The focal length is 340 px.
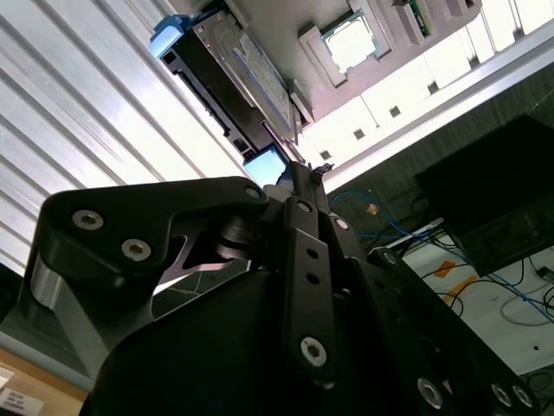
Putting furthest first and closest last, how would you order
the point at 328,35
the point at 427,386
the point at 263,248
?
1. the point at 328,35
2. the point at 263,248
3. the point at 427,386

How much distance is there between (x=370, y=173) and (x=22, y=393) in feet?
3.784

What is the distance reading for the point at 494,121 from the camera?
1.170m

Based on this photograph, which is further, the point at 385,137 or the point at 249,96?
the point at 385,137

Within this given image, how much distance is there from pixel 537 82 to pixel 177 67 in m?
1.337

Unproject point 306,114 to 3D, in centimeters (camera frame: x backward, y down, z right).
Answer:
(-28.8, -7.7, 2.6)

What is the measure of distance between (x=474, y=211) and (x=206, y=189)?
1105 mm

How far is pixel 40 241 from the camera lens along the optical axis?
71 millimetres

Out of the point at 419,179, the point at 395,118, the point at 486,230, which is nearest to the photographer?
the point at 395,118

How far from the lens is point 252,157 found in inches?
7.44

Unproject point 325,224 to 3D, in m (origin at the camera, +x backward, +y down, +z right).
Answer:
(-0.120, 0.007, 0.017)

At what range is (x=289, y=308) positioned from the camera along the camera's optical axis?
7.1 centimetres

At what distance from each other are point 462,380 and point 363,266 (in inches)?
1.37

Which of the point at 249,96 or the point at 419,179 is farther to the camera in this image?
the point at 419,179

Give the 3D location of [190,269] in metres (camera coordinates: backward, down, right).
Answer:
(-0.108, 0.020, -0.027)

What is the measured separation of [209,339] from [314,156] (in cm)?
30.8

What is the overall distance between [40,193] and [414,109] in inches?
16.09

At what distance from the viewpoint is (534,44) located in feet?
0.981

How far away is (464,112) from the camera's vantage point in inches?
13.10

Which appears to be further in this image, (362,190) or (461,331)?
(362,190)

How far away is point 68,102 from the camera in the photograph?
12.82 inches

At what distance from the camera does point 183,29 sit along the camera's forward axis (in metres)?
0.152

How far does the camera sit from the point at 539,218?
37.11 inches
